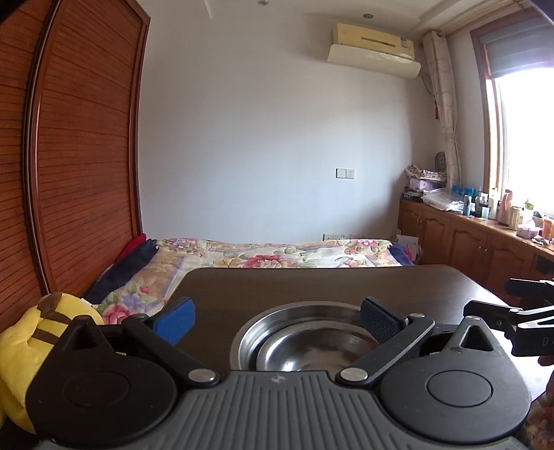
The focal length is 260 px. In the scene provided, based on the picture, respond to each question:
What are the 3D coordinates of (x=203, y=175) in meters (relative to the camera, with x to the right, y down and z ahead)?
(-0.672, -0.568, 2.114)

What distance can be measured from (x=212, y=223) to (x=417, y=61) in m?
2.567

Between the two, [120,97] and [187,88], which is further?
[187,88]

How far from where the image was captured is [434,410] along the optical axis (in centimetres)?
4.3

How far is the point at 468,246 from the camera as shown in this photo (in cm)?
138.9

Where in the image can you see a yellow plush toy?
[21, 332]

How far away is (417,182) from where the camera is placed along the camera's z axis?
6.668ft

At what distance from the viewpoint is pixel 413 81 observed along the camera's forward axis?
1.953 m

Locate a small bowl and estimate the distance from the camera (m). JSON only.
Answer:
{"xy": [312, 350], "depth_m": 0.262}

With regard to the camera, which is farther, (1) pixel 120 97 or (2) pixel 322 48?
(2) pixel 322 48

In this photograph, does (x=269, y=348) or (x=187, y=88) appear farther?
(x=187, y=88)

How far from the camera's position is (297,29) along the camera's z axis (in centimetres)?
178.1

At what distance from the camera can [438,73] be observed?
1.646 meters

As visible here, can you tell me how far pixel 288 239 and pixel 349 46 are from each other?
71.22 inches

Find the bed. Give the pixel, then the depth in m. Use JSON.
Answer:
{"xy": [277, 253], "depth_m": 1.451}

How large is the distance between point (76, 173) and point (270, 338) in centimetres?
91.5

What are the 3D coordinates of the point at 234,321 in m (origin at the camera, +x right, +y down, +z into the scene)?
(-0.072, 0.124, 0.383)

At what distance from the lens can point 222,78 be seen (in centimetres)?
188.2

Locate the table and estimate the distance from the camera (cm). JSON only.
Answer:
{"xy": [312, 280], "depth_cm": 53.0}

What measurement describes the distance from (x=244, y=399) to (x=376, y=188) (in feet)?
7.988

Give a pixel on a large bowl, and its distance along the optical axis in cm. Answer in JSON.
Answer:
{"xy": [294, 308], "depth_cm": 27.7}

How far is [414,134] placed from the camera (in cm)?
212.0
